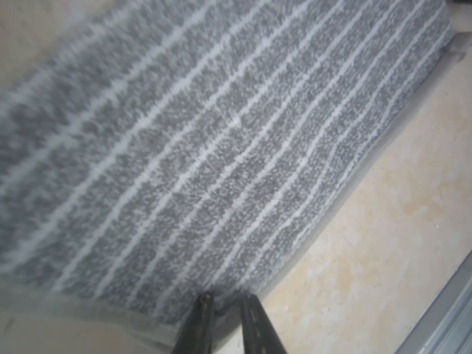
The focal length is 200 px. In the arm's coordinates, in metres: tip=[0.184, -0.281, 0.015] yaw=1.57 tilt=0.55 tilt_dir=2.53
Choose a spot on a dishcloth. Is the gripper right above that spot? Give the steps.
Dishcloth: at (208, 137)
Spot straight below the gripper: (219, 294)
Error right in the image ≈ -0.008 m
Error up in the image ≈ 0.069 m
Image right, in the arm's axes = (cos(yaw), sin(yaw)) = (cos(1.57), sin(1.57)) = (0.001, 1.000)
Image up, in the arm's axes = (-sin(yaw), cos(yaw)) = (-1.000, 0.001)
Move = error right × image right + error up × image up = -0.008 × (0.001, 1.000) + 0.069 × (-1.000, 0.001) = (-0.069, -0.008) m
Target = tip + move = (0.184, -0.281) + (-0.069, -0.008) = (0.115, -0.289) m
Length of the move = √((-0.069)² + (-0.008)²) = 0.069 m
Lined up (within 0.02 m)? 0.069 ≥ 0.02, so no
